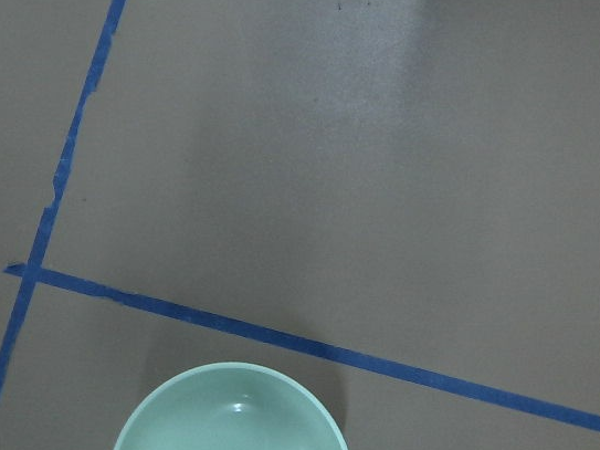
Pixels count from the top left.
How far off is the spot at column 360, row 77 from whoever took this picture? ~35.5 cm
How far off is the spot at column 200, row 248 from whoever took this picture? ~34.2 cm
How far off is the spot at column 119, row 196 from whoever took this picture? ~34.4 cm
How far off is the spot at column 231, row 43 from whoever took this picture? ~35.5 cm
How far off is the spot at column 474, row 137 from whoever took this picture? ~35.3 cm
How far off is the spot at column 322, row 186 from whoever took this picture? ~34.8 cm
